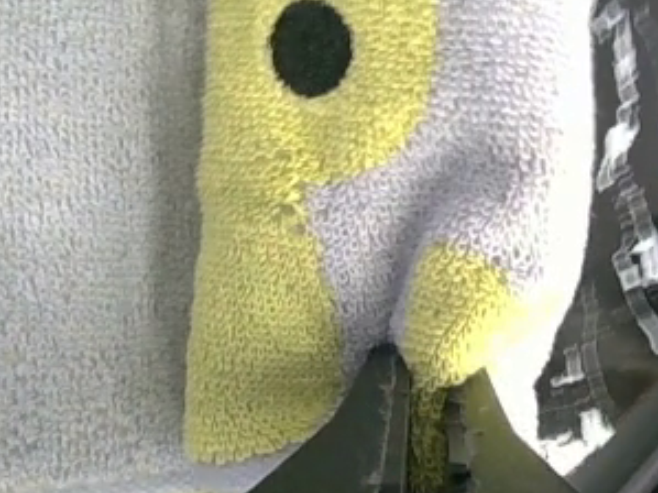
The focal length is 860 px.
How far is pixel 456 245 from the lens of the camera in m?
0.123

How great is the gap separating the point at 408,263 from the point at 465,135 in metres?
0.021

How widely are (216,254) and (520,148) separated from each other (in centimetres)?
5.1

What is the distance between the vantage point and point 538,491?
8.4cm

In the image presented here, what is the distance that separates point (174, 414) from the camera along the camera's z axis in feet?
0.538

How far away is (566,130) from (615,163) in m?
0.128

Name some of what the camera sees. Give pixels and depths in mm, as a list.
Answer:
- yellow towel (399, 67): 128 mm

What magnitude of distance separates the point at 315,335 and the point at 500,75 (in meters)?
0.049

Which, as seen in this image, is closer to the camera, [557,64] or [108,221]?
[557,64]

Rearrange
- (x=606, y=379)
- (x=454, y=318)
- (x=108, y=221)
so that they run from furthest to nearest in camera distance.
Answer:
(x=606, y=379), (x=108, y=221), (x=454, y=318)

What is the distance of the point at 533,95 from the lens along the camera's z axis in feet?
0.409

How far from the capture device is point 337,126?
0.132 meters

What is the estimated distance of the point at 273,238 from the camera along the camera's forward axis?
0.447 ft

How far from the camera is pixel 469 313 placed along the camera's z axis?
12.3 cm

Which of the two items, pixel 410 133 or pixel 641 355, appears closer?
pixel 410 133

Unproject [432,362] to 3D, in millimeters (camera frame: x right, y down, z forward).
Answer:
(15, 17, 123)

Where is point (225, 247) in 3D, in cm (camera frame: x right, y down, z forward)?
(-1.6, 0.0, 13.9)

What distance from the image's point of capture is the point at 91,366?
0.154 m
